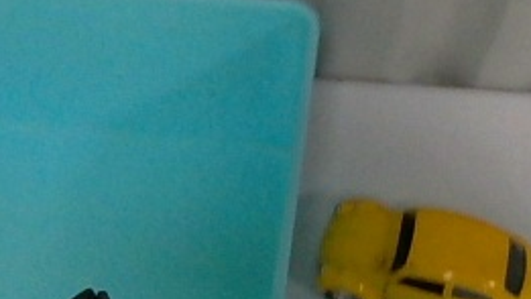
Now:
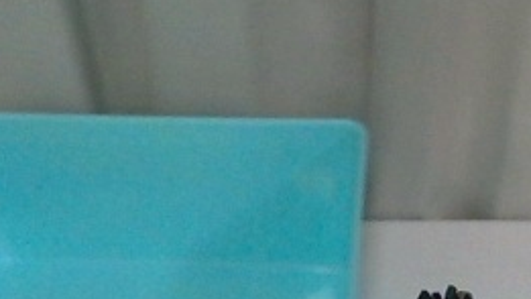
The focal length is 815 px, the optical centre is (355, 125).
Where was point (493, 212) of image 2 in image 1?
[473, 82]
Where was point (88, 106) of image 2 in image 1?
out of view
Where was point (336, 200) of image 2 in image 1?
[281, 85]
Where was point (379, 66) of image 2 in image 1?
out of view
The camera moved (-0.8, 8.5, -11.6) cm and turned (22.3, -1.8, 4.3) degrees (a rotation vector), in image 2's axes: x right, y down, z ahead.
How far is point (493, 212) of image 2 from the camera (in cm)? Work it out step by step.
In image 1: (473, 82)
Lens distortion: small
Without the rotation = (473, 82) rotated by (-22.3, 1.8, -4.3) degrees = (516, 400)
Disparity in y = 400 - 212 = 188 px
Pixels from centre = 400 - 125 = 275 px
Depth = (focal length * move down - pixels from centre * move ahead) / disparity = (815 * 8.5 - 275 * (-11.6)) / 188 = (6927.5 - (-3190)) / 188 = 10117.5 / 188 = 53.8 cm
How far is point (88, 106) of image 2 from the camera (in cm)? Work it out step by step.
In image 1: out of view, so can't triangulate
Depth by eye ≈ 48.0 cm
